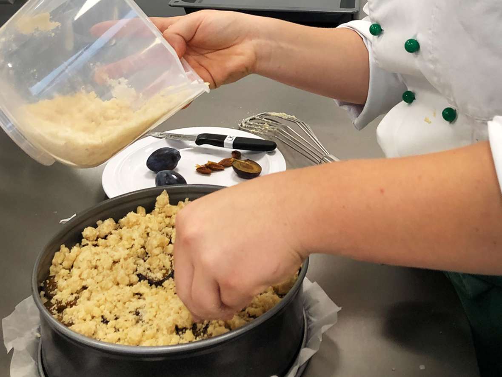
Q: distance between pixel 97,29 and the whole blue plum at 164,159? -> 10.7 inches.
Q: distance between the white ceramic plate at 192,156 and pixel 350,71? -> 9.9 inches.
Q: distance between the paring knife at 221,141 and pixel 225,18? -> 7.5 inches.
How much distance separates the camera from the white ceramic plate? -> 41.7 inches.
